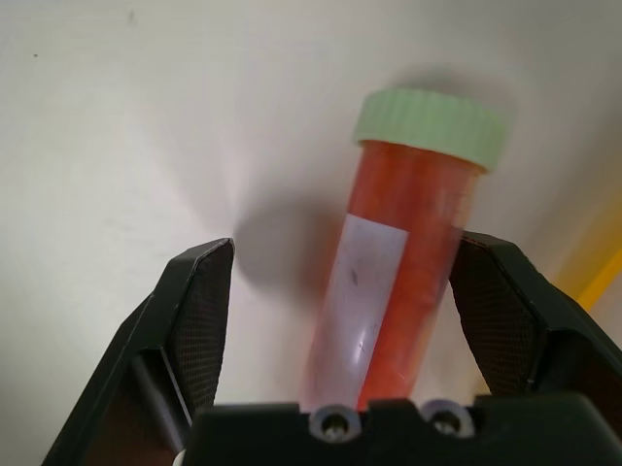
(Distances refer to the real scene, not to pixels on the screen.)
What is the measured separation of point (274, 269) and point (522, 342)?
0.07 m

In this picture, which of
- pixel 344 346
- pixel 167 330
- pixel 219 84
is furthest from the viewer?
pixel 219 84

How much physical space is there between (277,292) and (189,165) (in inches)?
1.80

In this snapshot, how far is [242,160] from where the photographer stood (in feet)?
0.37

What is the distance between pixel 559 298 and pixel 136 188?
109 mm

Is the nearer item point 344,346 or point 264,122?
point 344,346

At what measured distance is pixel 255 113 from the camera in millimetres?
109

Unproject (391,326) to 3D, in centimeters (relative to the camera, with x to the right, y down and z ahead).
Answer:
(1.8, 2.0, 8.3)

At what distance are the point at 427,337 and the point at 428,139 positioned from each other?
44mm

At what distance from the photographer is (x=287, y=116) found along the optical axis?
0.11 meters

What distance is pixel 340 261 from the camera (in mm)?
87

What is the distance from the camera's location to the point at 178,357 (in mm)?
65

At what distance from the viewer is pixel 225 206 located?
0.11 m

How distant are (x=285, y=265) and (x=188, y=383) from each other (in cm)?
5.2

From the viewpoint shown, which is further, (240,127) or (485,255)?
(240,127)

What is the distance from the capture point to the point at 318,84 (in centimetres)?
10.5

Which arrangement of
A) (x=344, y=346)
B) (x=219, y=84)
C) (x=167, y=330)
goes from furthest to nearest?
(x=219, y=84), (x=344, y=346), (x=167, y=330)

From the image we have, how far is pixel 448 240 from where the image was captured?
0.09 m

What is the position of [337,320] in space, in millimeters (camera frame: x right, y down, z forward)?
(6, 20, 86)

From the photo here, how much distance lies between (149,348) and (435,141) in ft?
0.21

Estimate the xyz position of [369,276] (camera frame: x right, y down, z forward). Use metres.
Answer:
(0.013, 0.009, 0.083)

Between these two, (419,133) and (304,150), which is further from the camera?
(304,150)

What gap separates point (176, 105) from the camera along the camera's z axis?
0.11 meters
